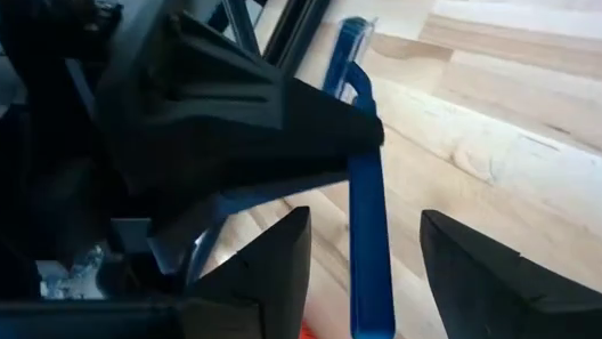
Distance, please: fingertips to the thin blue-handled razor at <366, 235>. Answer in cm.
0.8 cm
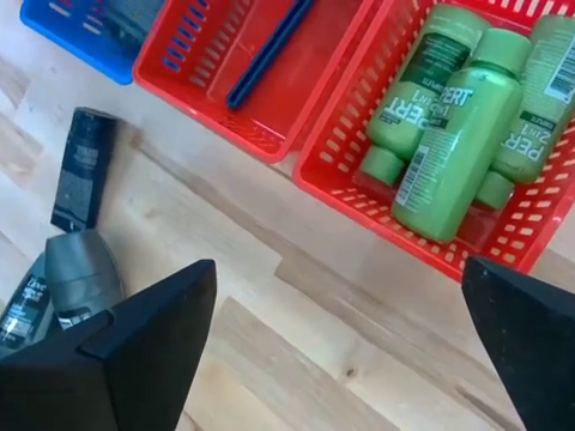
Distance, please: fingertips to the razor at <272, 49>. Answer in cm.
19.3 cm
